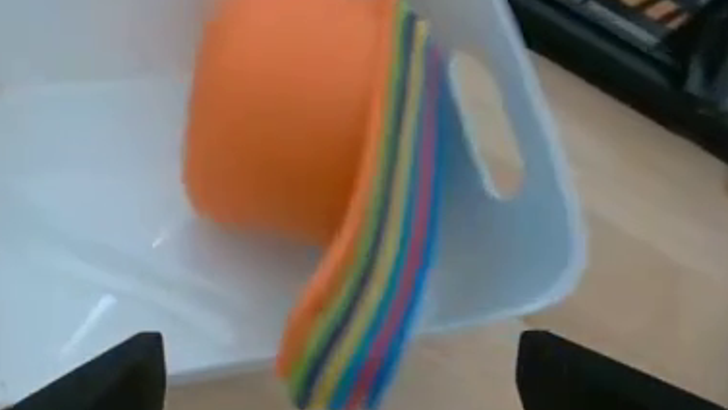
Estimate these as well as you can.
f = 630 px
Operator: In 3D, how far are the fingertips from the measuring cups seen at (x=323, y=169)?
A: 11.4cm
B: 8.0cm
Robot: B
